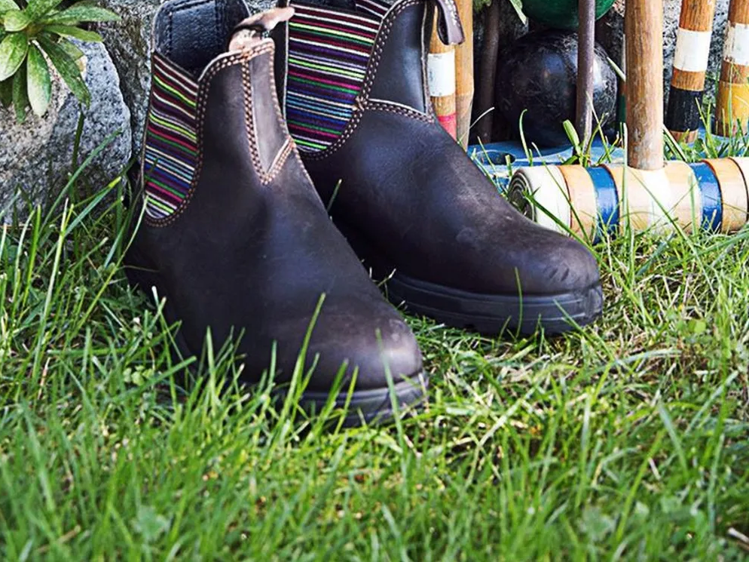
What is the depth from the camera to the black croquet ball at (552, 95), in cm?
173.2
